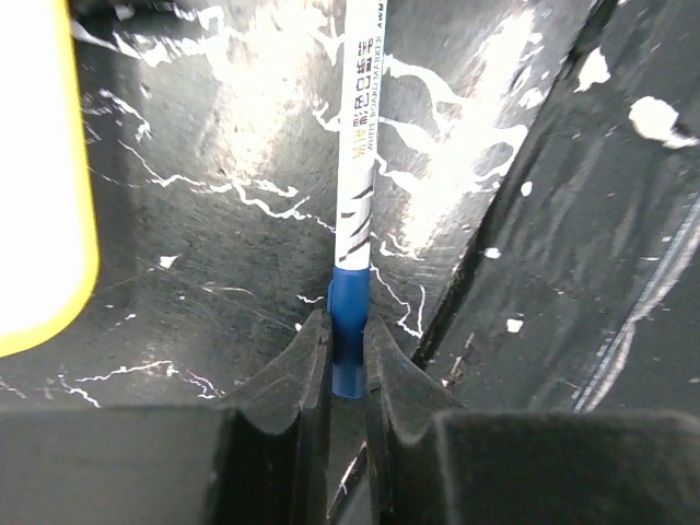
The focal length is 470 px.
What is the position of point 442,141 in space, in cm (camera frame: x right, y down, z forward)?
(3.3, -4.3, 16.7)

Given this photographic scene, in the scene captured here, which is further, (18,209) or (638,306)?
(638,306)

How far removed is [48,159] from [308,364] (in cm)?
9.8

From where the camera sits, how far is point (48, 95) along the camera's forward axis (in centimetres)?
13.3

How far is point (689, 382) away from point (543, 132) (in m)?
0.117

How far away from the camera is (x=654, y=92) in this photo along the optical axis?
16.7 centimetres

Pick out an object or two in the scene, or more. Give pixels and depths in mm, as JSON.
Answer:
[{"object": "whiteboard marker", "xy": [358, 164], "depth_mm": 128}, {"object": "table", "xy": [230, 246], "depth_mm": 172}]

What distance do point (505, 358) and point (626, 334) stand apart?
0.048 metres

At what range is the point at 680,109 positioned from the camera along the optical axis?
0.553 feet

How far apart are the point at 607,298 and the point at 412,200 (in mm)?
85

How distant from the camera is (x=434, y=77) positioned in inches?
6.41

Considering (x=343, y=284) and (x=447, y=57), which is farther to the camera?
(x=447, y=57)

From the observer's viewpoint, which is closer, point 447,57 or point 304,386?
point 304,386

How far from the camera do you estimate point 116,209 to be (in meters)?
0.168

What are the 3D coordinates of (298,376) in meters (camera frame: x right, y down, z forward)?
(-0.010, 0.023, 0.095)

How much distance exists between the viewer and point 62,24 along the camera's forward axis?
0.135 metres

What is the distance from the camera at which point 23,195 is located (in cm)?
13.3

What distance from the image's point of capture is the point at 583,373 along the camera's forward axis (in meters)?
0.185
